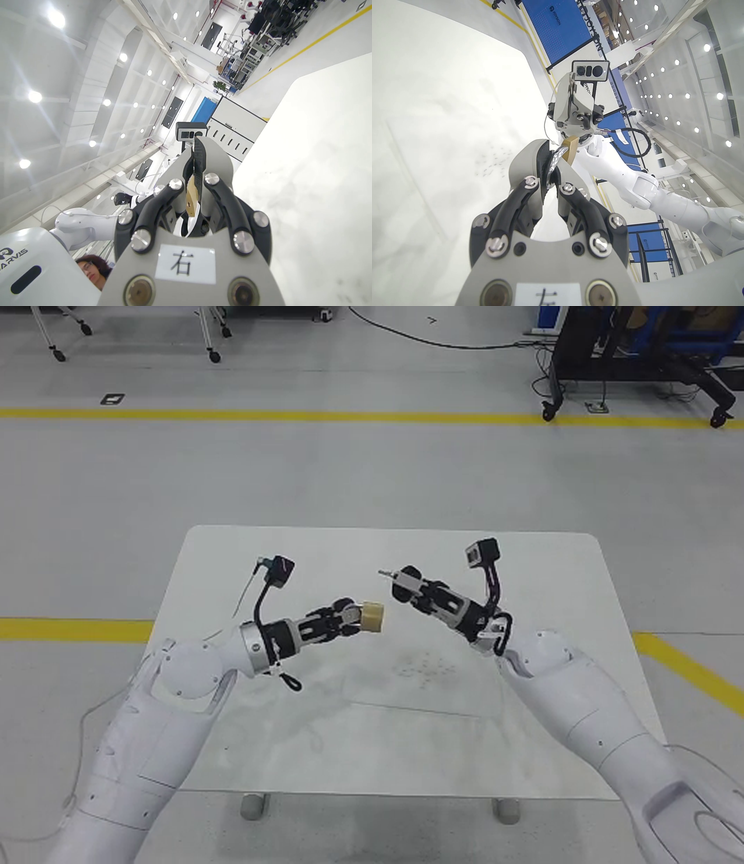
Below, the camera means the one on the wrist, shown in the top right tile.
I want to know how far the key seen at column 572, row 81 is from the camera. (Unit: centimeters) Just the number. 15.8
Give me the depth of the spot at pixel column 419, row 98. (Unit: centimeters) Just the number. 22.1
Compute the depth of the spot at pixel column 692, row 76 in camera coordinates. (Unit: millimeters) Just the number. 3793
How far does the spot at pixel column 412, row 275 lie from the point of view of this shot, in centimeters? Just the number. 15.6
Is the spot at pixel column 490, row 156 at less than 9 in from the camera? No
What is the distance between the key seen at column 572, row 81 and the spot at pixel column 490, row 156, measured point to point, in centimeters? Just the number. 24.4
